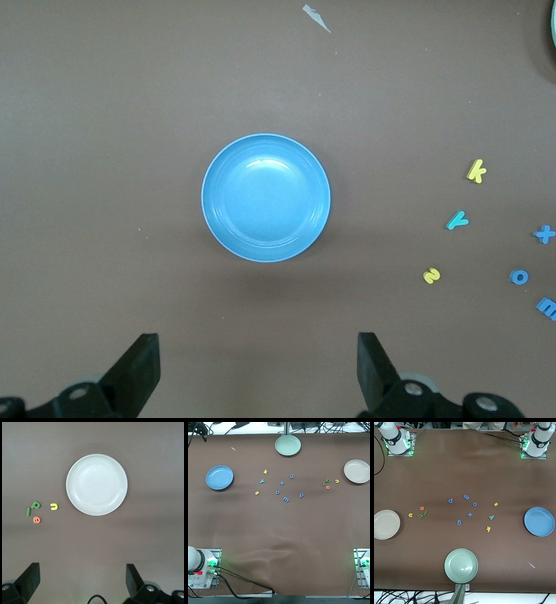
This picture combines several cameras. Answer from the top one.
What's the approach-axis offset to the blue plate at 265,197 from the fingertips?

37.7 centimetres

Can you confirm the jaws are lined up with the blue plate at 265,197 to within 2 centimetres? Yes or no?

no

